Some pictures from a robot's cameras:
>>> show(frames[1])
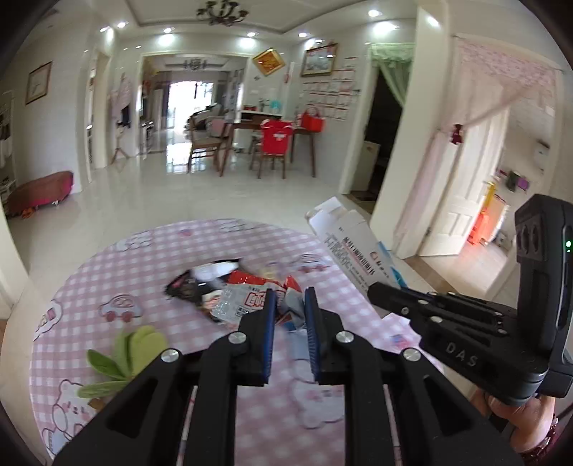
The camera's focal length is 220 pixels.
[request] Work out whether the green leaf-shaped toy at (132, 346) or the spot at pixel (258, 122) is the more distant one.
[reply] The spot at pixel (258, 122).
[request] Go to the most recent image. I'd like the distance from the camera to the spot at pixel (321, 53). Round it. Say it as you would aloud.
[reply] Two hundred fifty-three centimetres.
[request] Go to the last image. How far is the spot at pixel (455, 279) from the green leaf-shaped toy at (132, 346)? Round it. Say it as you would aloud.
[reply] Two hundred twenty-six centimetres.
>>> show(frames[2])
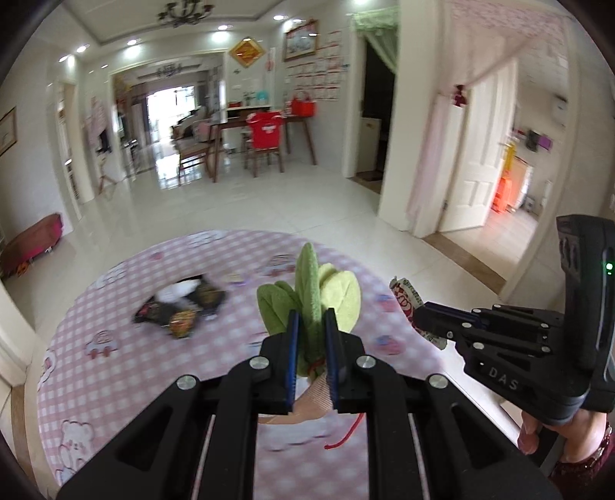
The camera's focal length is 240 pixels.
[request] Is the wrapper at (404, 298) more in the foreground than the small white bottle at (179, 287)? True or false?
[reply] True.
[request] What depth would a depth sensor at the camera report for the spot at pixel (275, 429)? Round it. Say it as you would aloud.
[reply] Seventeen centimetres.
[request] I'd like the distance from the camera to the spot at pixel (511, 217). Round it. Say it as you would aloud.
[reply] Two hundred thirty-three centimetres.
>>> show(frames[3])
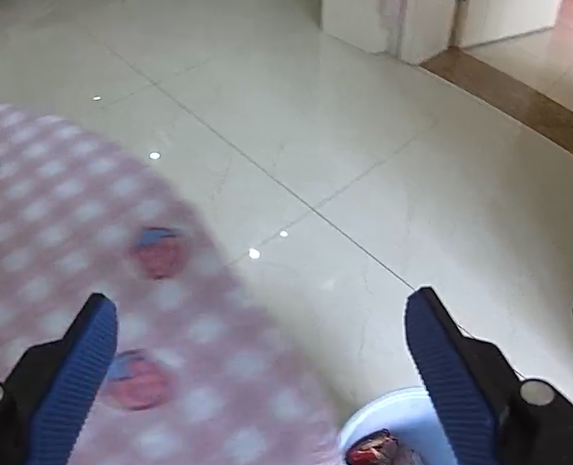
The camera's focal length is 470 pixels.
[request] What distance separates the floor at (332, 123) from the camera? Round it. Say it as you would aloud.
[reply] One hundred forty-one centimetres.
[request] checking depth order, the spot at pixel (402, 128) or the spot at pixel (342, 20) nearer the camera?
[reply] The spot at pixel (402, 128).
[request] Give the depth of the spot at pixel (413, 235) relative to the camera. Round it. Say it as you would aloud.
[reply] One hundred thirteen centimetres.
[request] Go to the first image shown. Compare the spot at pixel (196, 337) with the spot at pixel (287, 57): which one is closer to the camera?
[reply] The spot at pixel (196, 337).
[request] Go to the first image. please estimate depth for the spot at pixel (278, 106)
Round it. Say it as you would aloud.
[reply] Three hundred eighty-five centimetres.
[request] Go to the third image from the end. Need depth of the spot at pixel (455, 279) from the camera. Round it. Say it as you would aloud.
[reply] One hundred sixty centimetres.
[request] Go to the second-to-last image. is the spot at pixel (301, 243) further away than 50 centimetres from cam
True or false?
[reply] False.
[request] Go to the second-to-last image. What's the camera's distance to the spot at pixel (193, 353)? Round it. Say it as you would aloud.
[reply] Twenty-two centimetres.
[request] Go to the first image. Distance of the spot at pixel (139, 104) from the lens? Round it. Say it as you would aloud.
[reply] Two hundred seventy-four centimetres.
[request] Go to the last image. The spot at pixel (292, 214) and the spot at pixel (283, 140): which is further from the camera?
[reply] The spot at pixel (283, 140).
